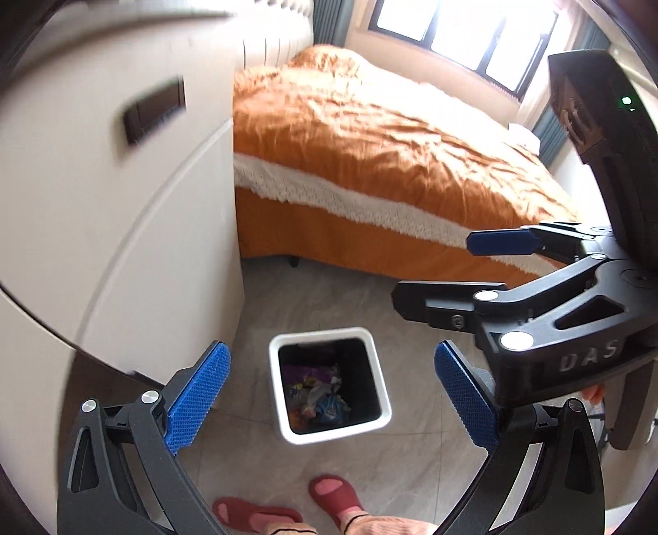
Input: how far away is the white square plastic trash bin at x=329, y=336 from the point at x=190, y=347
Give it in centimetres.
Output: approximately 26.5 centimetres
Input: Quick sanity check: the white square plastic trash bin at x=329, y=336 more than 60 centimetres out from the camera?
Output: no
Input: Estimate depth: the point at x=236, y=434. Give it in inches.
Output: approximately 22.3 inches
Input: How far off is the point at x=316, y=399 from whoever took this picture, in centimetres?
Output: approximately 58.8 centimetres
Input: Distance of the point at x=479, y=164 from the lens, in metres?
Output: approximately 0.683 metres
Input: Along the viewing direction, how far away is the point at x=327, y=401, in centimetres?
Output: approximately 58.7 centimetres
